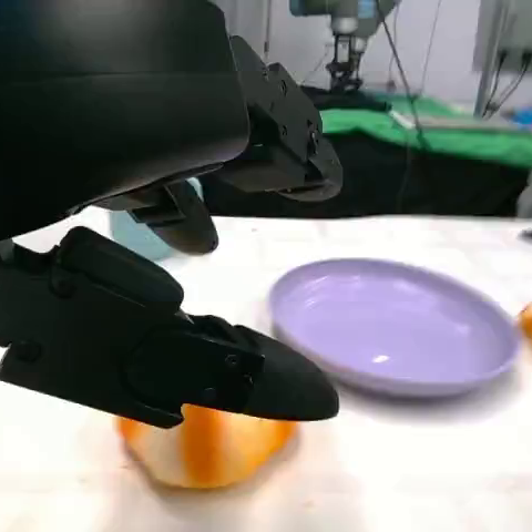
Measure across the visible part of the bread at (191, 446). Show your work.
Physical size ≈ 7.9 cm
Endpoints: (123, 437), (268, 458)
Size in the image = √((268 - 123)² + (458 - 437)²) = 147 px
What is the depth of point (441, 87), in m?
1.965
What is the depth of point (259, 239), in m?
0.552
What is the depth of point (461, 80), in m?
1.956
